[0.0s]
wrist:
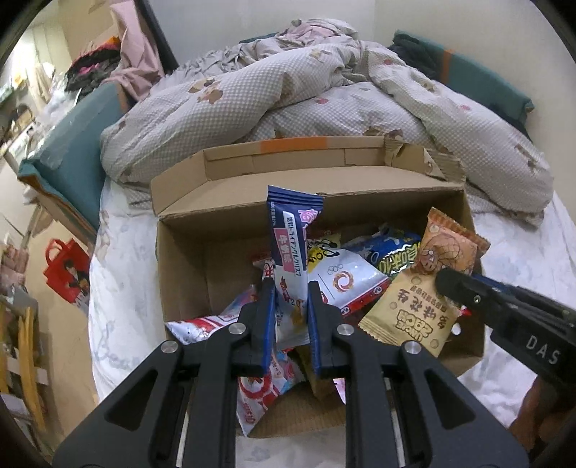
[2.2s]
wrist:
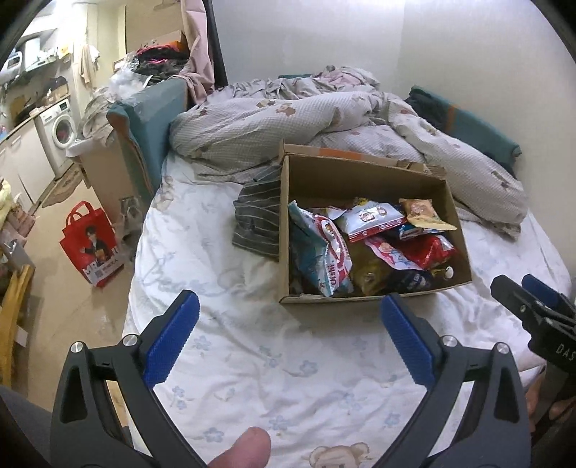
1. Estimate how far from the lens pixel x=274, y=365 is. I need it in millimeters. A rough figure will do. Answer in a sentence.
I'd estimate 235 millimetres.
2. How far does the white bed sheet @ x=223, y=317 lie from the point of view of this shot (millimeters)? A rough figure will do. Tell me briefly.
Maybe 270 millimetres.
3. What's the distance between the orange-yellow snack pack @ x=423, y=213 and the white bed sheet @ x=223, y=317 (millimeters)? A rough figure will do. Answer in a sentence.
I get 316 millimetres.
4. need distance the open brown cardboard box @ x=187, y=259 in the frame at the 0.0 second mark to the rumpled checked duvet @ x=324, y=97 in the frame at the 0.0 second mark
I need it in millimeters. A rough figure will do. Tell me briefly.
Straight line: 415 millimetres.
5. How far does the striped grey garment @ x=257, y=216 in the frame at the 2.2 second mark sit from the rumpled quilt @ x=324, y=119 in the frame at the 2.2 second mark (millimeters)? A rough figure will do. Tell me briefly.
Roughly 317 millimetres.
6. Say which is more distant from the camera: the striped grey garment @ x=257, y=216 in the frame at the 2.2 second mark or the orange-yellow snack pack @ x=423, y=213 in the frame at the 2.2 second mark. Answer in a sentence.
The striped grey garment, it's more distant.
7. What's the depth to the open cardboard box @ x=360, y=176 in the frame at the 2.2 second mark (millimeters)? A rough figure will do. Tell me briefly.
320 millimetres or so.
